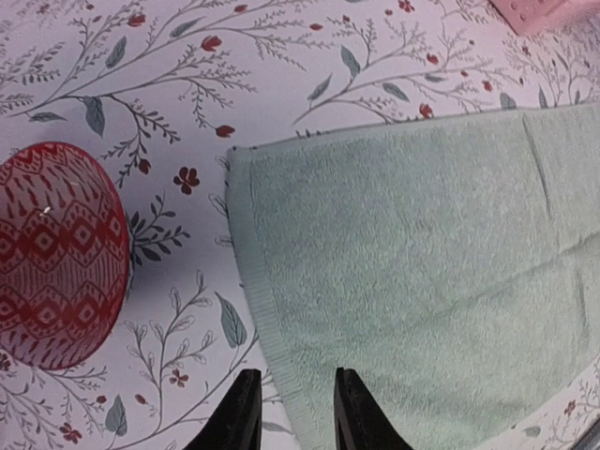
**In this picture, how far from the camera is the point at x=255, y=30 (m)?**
0.209

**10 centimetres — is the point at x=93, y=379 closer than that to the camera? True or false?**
False

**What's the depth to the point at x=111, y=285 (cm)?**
16.2

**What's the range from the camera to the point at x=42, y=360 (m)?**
0.117

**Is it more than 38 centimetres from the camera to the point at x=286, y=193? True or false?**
False

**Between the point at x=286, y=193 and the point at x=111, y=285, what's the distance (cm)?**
12.0

